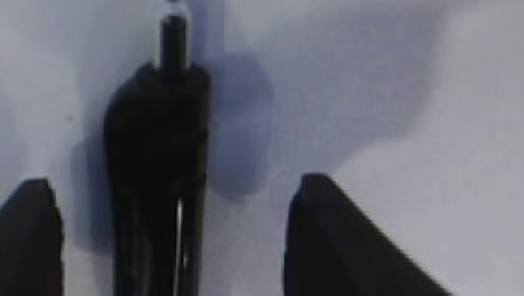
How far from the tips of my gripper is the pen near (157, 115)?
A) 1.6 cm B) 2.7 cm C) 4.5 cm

A) 1.6 cm

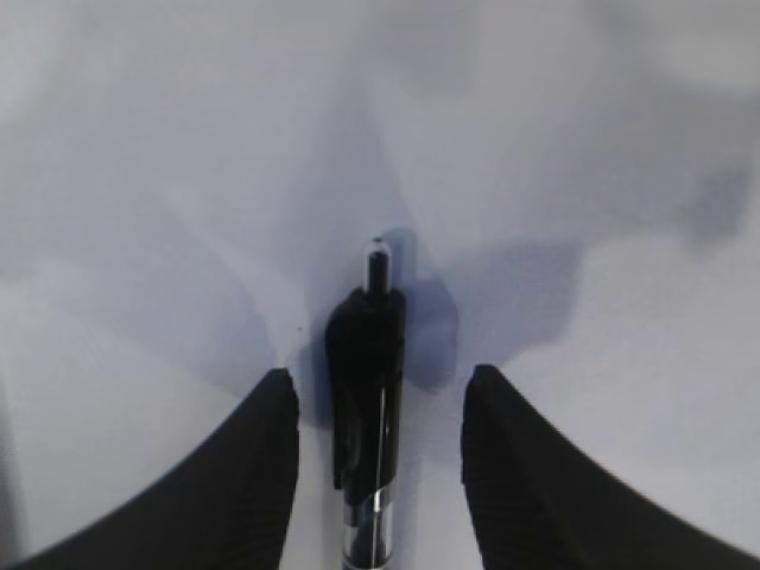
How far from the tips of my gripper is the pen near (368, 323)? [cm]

1.6 cm

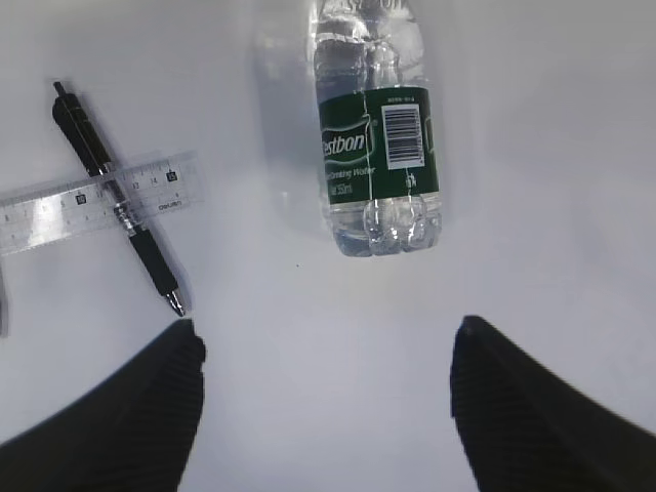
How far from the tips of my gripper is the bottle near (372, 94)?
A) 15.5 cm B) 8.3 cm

A) 15.5 cm

